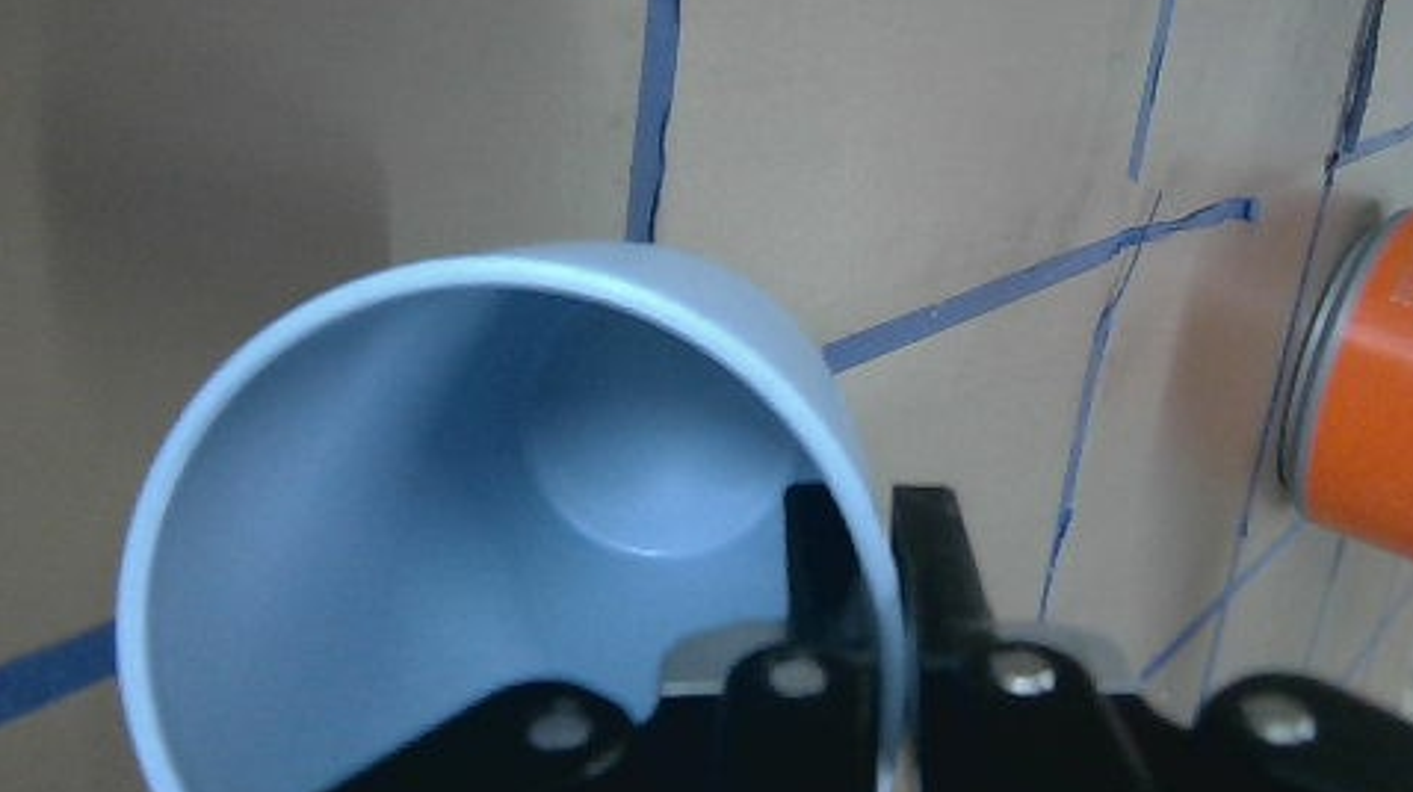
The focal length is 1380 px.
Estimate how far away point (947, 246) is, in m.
0.380
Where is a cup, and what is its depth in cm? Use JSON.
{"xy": [477, 474], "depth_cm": 21.6}
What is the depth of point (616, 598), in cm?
21.8
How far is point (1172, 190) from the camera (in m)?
0.505
